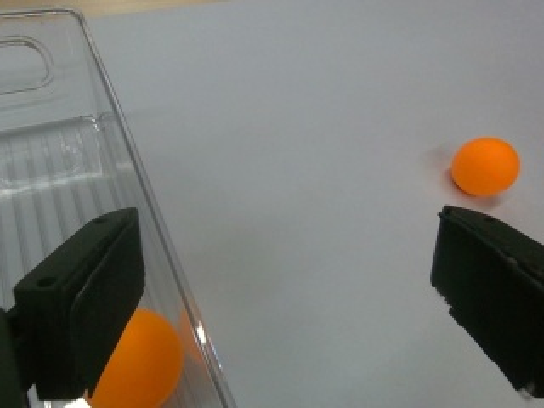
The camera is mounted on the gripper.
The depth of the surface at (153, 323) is 139 millimetres.
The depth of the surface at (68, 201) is 202 millimetres.
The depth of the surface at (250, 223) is 218 millimetres.
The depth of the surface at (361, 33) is 364 millimetres.
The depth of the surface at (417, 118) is 307 millimetres.
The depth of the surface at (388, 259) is 224 millimetres.
